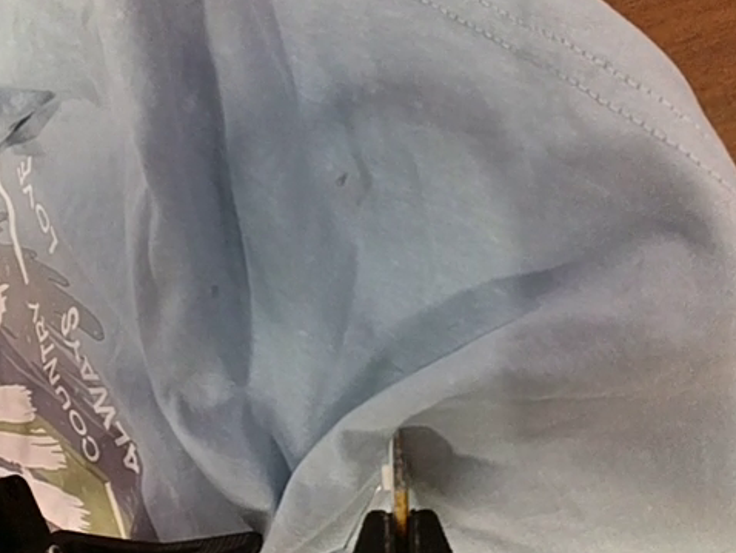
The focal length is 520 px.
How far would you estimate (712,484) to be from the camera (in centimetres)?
9.4

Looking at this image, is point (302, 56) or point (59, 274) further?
point (59, 274)

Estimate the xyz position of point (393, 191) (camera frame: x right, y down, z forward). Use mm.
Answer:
(6, -20, 120)

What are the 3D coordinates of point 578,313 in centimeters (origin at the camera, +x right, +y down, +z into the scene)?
(4.3, 0.8, 10.1)

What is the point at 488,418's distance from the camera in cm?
11.3

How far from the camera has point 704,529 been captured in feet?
0.309

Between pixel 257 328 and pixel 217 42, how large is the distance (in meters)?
0.077

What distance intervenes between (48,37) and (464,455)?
175mm

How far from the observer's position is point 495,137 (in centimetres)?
10.7

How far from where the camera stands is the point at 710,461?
0.308ft

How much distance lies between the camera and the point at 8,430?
0.732ft

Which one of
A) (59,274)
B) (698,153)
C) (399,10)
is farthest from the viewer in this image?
(59,274)

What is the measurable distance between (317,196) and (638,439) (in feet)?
0.313

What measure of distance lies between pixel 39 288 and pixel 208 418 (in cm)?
12.0

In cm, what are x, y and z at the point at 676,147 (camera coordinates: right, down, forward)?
(6.2, -2.6, 9.0)

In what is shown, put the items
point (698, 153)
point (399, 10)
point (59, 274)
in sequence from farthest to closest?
point (59, 274), point (399, 10), point (698, 153)

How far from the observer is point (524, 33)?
10.2 centimetres

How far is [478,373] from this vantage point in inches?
4.38

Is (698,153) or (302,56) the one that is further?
(302,56)

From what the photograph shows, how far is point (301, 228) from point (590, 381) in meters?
0.078

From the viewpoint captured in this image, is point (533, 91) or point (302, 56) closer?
point (533, 91)

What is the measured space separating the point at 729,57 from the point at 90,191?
0.196 meters

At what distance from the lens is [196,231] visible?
129 millimetres
